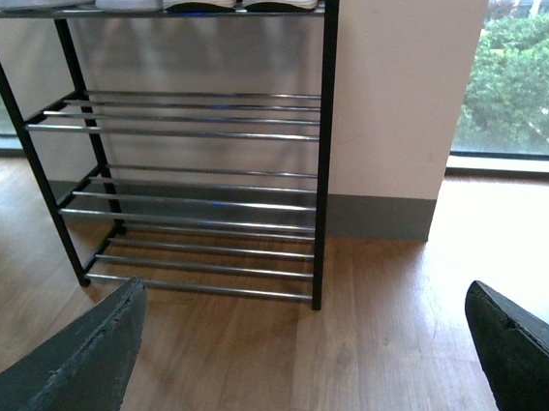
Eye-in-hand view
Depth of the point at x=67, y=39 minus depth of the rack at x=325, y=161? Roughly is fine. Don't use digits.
one hundred forty-nine millimetres
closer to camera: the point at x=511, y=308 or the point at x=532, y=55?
the point at x=511, y=308
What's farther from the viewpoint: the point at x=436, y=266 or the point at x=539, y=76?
the point at x=539, y=76
